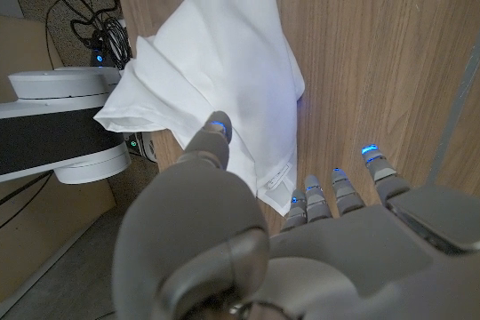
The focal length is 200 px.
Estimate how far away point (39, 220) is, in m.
0.93
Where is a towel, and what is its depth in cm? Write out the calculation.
Position in the image: (221, 80)
Opposite edges: (138, 38), (296, 116)
Size in the image = √((296 − 138)² + (116 − 38)²) = 176 px
Physical size ≈ 19.8 cm
Distance = focal length × physical size / size in the image = 200 × 19.8 / 176 = 22.5 cm
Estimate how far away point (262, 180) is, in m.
0.30
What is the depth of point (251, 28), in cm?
19.2
